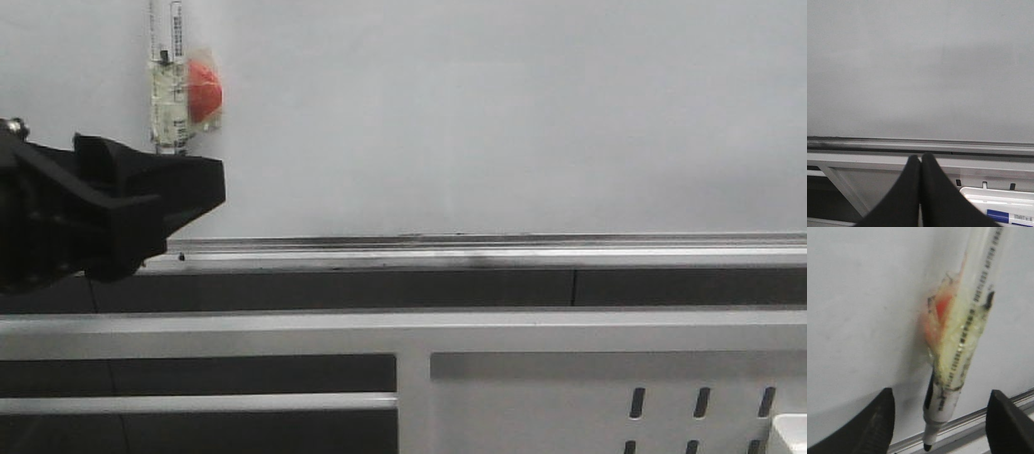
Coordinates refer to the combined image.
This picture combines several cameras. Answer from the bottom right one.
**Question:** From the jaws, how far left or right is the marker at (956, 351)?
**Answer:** Probably 6 millimetres right.

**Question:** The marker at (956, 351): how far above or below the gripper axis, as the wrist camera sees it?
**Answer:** A correction of 31 millimetres up.

